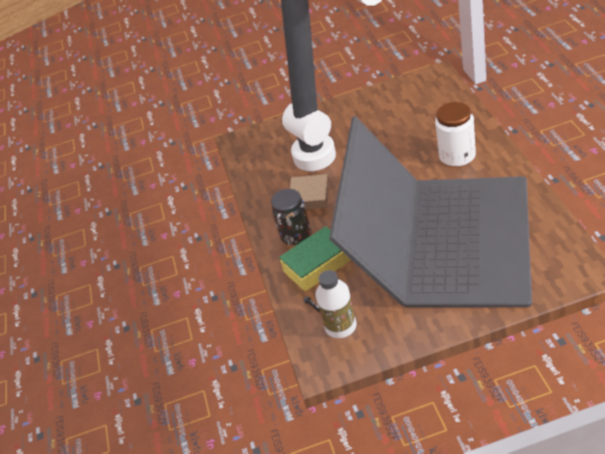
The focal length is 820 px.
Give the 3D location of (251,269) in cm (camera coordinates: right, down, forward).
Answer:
(-16.3, 13.6, 264.8)

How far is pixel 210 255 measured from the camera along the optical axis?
272.9cm

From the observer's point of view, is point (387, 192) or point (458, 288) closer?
point (458, 288)

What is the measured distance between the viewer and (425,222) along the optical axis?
4.908 feet

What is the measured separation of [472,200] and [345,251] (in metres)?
0.335

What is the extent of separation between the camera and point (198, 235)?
9.222ft

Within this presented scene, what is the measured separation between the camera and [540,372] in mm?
2169

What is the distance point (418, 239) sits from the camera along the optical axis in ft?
4.821

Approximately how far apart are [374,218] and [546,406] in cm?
97.4

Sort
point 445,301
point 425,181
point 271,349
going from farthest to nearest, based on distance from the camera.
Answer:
point 271,349
point 425,181
point 445,301

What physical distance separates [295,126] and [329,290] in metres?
0.444

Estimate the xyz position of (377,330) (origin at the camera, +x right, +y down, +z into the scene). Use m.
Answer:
(0.124, 0.171, 1.359)

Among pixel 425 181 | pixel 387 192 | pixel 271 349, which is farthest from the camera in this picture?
pixel 271 349

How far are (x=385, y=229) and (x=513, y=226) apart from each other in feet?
0.761

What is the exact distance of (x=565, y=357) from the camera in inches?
86.02

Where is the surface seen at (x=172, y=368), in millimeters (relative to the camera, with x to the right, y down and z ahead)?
(-383, 417, 2421)

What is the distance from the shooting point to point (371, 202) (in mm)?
1416

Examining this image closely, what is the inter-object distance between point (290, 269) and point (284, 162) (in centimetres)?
34.5

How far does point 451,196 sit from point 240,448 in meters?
1.018

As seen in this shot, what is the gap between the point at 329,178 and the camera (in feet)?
5.434

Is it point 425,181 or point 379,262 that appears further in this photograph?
point 425,181

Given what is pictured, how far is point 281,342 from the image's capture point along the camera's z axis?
240.9 centimetres

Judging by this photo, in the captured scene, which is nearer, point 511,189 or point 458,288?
point 458,288
